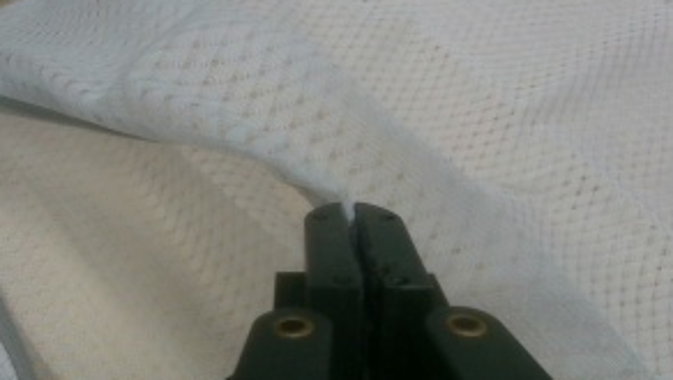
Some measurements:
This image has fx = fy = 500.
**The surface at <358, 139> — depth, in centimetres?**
That's 14.3 centimetres.

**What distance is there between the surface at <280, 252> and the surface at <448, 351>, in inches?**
I'd say 4.6 inches.

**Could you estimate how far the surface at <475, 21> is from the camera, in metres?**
Estimated at 0.285 metres.

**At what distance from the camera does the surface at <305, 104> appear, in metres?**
Its depth is about 0.139 metres.

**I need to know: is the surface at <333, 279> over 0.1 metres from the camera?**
no

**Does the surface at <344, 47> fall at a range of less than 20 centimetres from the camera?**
no

